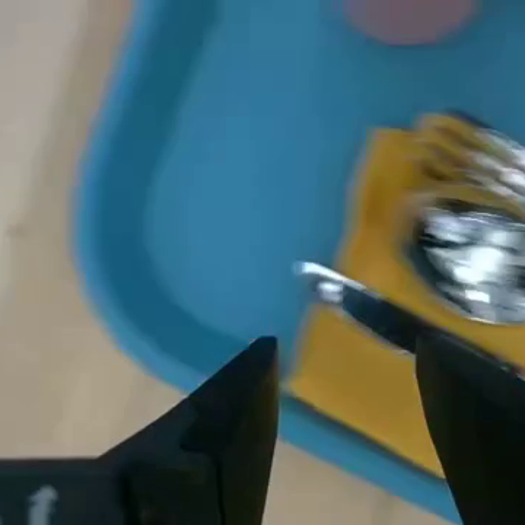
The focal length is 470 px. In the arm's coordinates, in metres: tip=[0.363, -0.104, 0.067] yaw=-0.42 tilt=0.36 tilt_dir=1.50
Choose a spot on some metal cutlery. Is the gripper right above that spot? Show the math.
Metal cutlery: pixel (515, 255)
Going straight down, the gripper lands at: (350, 317)
Error right in the picture: about 0.056 m
Error up in the picture: about 0.022 m
Picture right, in the arm's axes = (cos(yaw), sin(yaw)) = (cos(-0.42), sin(-0.42)) = (0.913, -0.408)
Picture up, in the arm's axes = (-sin(yaw), cos(yaw)) = (0.408, 0.913)
Move = error right * picture right + error up * picture up = 0.056 * (0.913, -0.408) + 0.022 * (0.408, 0.913) = (0.060, -0.003) m
New position = tip + move = (0.363, -0.104) + (0.060, -0.003) = (0.423, -0.107) m
Length of the move = sqrt(0.060^2 + (-0.003)^2) = 0.060 m
Lined up (within 0.02 m)? 0.060 >= 0.02, so no
